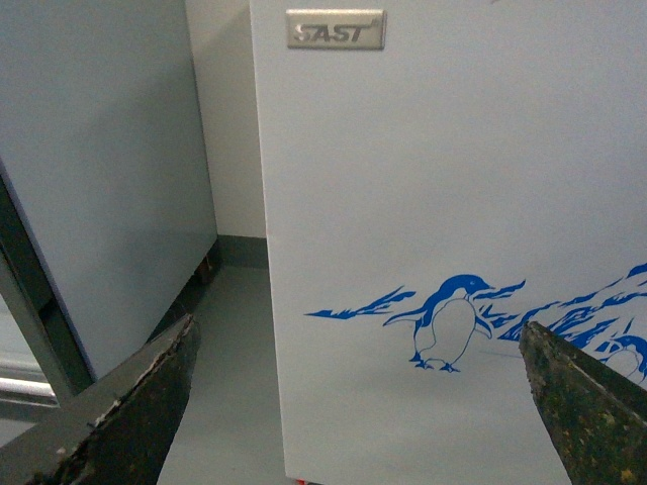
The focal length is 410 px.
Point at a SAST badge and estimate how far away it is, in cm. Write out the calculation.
Position in the image: (335, 29)
Edge pixels: (287, 29), (384, 29)
Span in pixels = 384 - 287 = 97 px
Actual span ≈ 6.9 cm
Distance from the camera = focal length * actual span / span in pixels = 410 * 6.9 / 97 = 29.2 cm
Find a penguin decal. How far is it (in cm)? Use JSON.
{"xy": [450, 323], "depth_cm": 40.0}
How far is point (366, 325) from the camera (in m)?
0.42
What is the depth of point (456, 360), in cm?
42.3
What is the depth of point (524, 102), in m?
0.28
